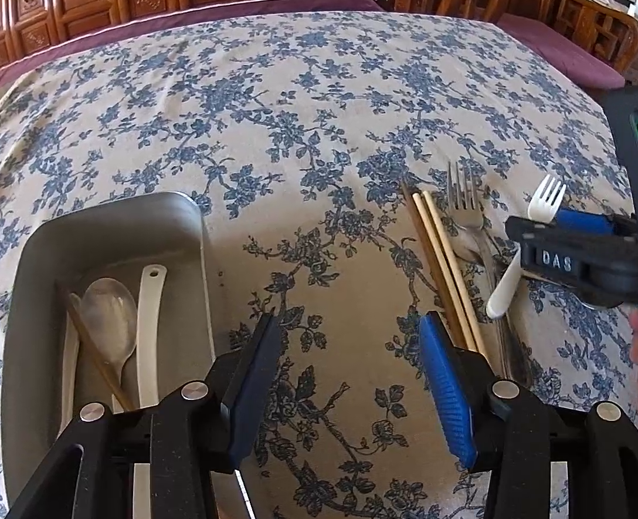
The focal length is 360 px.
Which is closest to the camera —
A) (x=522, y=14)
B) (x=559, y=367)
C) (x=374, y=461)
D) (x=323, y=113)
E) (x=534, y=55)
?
(x=374, y=461)

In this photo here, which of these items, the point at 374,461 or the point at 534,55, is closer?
the point at 374,461

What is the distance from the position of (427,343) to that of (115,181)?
282 mm

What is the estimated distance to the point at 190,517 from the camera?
46 mm

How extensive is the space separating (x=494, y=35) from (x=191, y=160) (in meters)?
0.613

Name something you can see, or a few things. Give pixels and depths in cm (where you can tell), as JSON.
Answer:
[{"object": "clear spoon", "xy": [109, 325]}, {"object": "white utensil", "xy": [150, 331], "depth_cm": 17.6}, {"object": "metal fork", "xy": [467, 196], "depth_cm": 26.2}, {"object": "steel tray", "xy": [118, 219], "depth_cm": 19.3}, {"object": "white plastic fork", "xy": [505, 290], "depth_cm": 20.8}]

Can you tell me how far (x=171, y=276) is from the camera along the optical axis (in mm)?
216

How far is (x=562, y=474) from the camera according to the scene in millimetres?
144

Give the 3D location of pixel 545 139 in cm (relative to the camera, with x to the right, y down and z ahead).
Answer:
(24.9, -13.0, 32.6)

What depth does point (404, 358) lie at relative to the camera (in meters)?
0.192

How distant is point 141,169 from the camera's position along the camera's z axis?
28.0 cm

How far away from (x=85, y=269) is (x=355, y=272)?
0.183 m

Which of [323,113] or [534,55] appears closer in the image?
[323,113]

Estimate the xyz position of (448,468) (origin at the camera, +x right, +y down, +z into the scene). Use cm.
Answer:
(6.4, 11.0, 15.5)

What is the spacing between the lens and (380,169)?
0.919 ft

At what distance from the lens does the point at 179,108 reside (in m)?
0.335

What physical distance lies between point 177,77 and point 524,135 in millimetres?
413

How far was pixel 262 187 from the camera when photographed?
0.876ft
